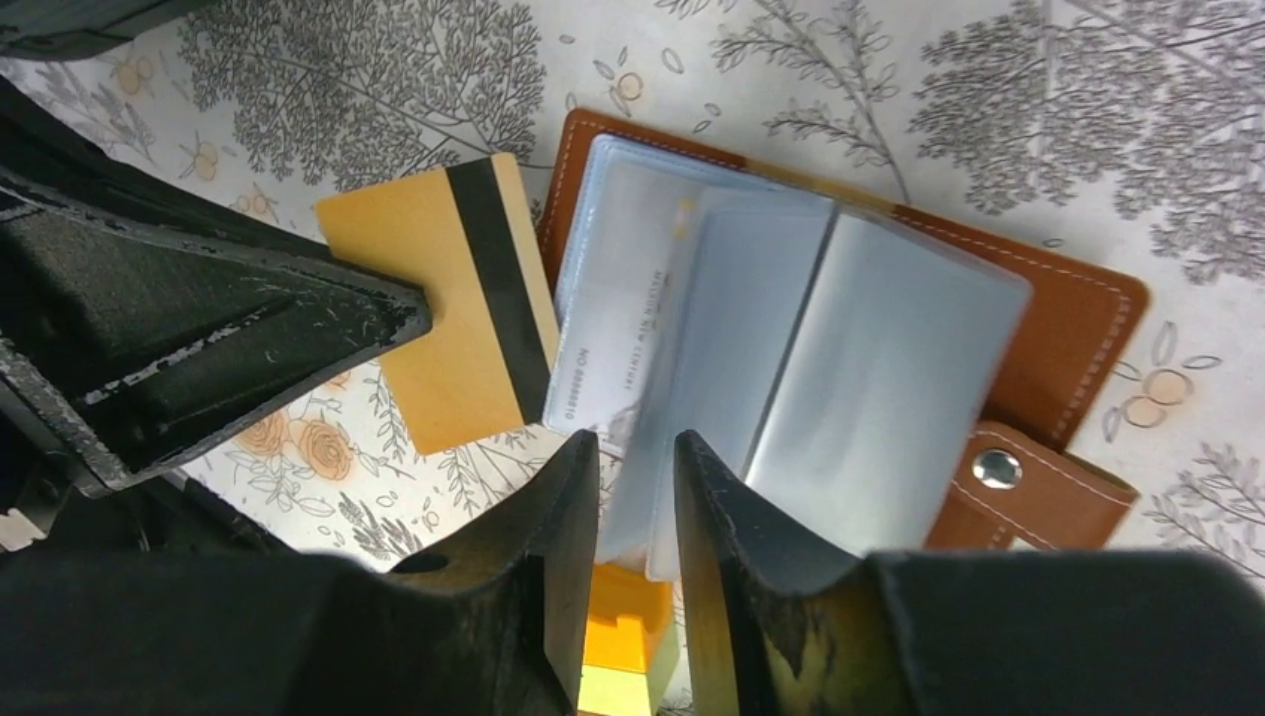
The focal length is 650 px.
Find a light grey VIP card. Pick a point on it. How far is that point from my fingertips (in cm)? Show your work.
Where the fingertips would meet: pixel (635, 445), depth ≈ 14.9 cm
Light grey VIP card: pixel (648, 182), depth ≈ 18.2 cm
Ahead = object depth - fingertip depth = 18.2 - 14.9 = 3.3 cm
Right of the fingertips ≈ 0.3 cm
Down from the fingertips ≈ -7.0 cm
Distance = √(ahead² + right² + down²) = √(3.3² + 0.3² + (-7.0)²) = 7.7 cm
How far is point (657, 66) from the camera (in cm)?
18.3
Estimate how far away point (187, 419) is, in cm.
15.8
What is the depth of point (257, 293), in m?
0.157
